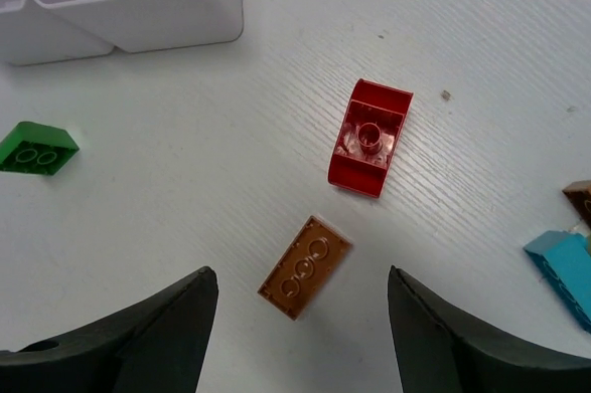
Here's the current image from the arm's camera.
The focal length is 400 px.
Q: Suppose wrapping paper unrolled sideways across the frame reached the green lego seen at x=39, y=149 first and the blue plastic brick seen at x=558, y=252 second. Which edge, right or left, did it start at?
A) right
B) left
A: B)
Q: Exchanging the blue plastic brick seen at x=558, y=252 with the brown lego seen at x=316, y=249, does the brown lego seen at x=316, y=249 travel toward the image's left or right side?
A) right
B) left
A: A)
Q: Rejecting the object shown lower in the frame, which of the brown lego seen at x=316, y=249 or the green lego seen at x=39, y=149 would be chosen?
A) the brown lego
B) the green lego
A: B)
Q: To increase the gap between the green lego seen at x=39, y=149 and the brown lego seen at x=316, y=249 by moving only the green lego seen at x=39, y=149, do I sweep it right or left in the image?
A) right
B) left
A: B)
